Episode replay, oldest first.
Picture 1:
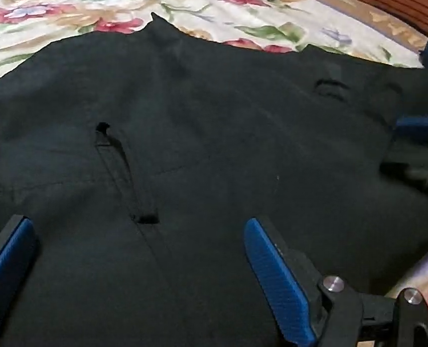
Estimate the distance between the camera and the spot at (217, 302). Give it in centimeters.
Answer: 10.1
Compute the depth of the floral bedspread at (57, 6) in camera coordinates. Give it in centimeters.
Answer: 53.9
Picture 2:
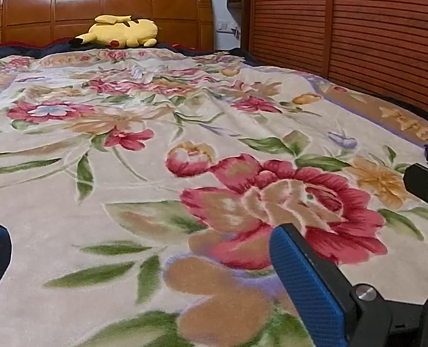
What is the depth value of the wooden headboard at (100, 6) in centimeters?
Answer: 156.0
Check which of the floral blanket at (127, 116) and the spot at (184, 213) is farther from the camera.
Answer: floral blanket at (127, 116)
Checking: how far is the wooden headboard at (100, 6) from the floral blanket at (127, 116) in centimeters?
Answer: 133.5
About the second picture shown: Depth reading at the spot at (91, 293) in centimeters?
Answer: 22.4
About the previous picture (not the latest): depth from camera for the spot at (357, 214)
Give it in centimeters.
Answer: 13.5
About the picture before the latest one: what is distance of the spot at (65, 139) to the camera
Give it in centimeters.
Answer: 15.3
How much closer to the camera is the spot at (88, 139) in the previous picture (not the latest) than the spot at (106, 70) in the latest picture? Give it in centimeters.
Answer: 97.4
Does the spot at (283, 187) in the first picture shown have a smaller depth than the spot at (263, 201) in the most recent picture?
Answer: Yes.
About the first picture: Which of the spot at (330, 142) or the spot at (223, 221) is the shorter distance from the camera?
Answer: spot at (223, 221)
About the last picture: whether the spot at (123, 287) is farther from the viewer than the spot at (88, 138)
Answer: No.
